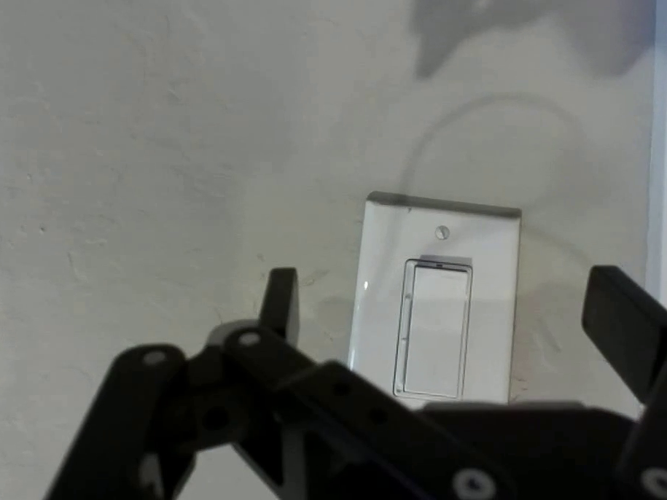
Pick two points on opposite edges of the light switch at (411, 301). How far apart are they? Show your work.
Real size ≈ 7.9 cm
Edge pixels: (355, 295), (514, 312)
Size in the image = √((514 − 355)² + (312 − 295)²) = 160 px
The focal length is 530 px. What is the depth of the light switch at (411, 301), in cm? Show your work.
Depth = focal length × real size / size in the image = 530 × 7.9 / 160 = 26.2 cm
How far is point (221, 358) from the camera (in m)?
0.112
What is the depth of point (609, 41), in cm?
29.2
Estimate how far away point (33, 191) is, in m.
0.275
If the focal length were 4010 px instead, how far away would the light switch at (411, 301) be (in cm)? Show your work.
Depth = focal length × real size / size in the image = 4010 × 7.9 / 160 = 198.0 cm
